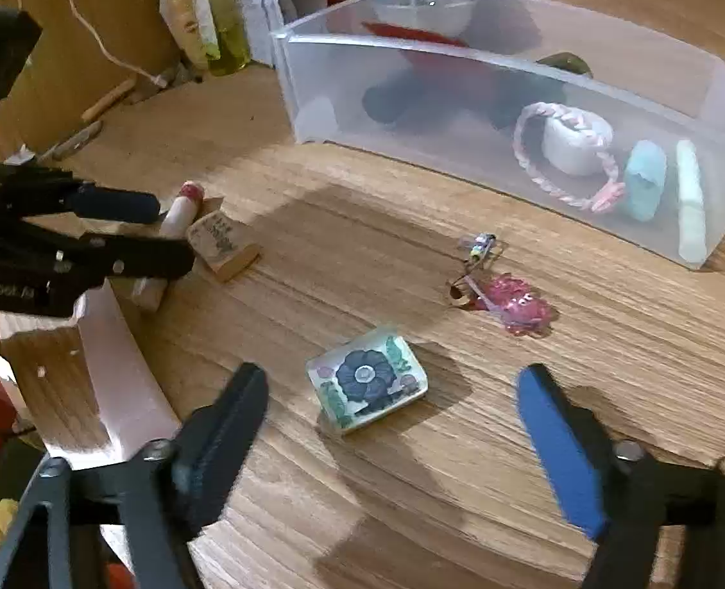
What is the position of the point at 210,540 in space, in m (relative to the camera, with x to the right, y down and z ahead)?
(-0.054, 0.085, 0.110)

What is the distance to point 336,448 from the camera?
0.417ft

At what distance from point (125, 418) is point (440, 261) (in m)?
0.150

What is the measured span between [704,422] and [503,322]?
96 mm

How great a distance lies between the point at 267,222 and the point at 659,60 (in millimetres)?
286

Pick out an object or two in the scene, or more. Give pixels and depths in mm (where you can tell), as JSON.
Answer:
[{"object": "dark flower", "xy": [369, 389], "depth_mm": 126}, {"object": "clear plastic bin", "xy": [462, 100]}, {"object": "ring", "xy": [507, 306]}]

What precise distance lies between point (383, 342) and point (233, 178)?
15.7 centimetres

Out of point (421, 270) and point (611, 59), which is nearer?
point (421, 270)

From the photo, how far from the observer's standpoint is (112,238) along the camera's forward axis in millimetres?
137

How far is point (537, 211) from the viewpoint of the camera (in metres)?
0.181

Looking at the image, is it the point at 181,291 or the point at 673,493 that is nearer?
the point at 673,493

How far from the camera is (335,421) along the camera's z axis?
0.124 m

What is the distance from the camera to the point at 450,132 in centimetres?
17.9

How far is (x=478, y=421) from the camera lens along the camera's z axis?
0.413ft

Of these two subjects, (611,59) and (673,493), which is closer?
(673,493)

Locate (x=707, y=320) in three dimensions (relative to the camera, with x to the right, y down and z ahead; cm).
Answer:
(15.5, 1.5, 12.8)

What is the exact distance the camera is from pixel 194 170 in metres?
0.246

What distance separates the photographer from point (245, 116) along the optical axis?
28.4cm
